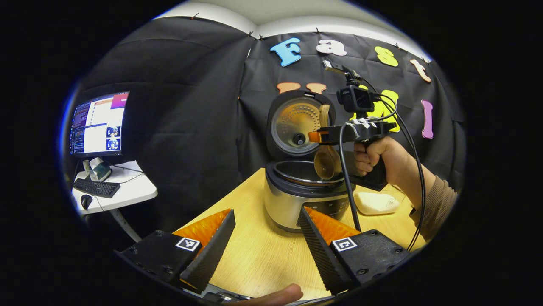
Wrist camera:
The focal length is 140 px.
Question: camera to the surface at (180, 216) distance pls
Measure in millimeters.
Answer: 619

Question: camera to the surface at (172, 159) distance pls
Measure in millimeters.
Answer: 581

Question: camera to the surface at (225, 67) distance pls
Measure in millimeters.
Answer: 686

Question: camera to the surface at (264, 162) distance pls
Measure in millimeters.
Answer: 855

